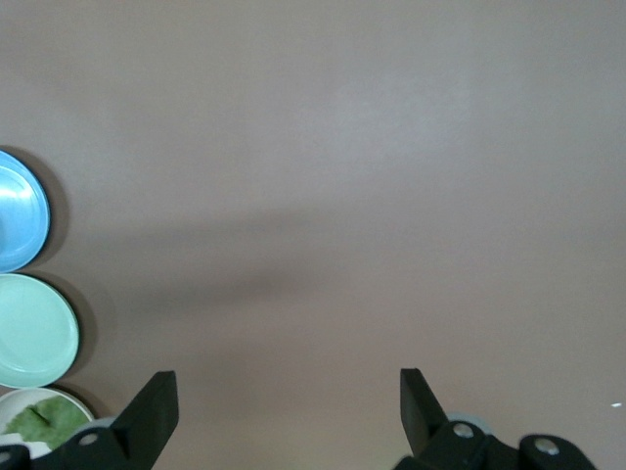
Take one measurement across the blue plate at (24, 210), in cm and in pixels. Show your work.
Physical size ≈ 15.2 cm
Edges: (24, 166), (24, 264)
Size in the image = 264 - 166 = 98 px
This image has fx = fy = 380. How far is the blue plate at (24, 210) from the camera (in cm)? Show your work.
Distance = focal length * physical size / size in the image = 380 * 15.2 / 98 = 58.9 cm
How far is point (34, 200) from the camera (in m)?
0.58
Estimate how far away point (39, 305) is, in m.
0.61
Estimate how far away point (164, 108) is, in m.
0.56
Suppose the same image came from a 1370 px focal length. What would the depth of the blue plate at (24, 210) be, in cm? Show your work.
Distance = focal length * physical size / size in the image = 1370 * 15.2 / 98 = 212.5 cm
